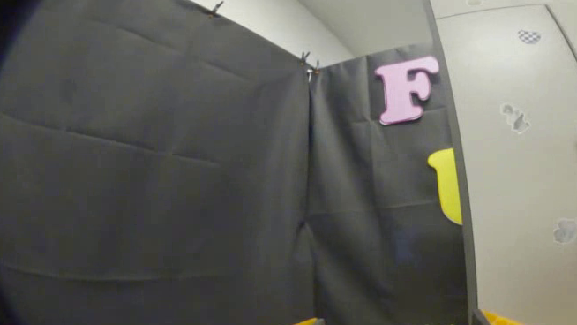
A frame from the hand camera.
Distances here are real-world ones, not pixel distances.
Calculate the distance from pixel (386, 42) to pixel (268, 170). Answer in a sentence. The distance is about 261.0 cm.
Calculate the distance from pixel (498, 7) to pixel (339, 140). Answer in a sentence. The distance is about 86.7 cm.
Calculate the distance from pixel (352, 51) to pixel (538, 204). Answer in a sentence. The distance is about 318.9 cm.
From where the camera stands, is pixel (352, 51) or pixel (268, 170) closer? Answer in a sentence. Pixel (268, 170) is closer.
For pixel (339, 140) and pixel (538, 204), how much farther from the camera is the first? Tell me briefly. By about 89.1 cm.
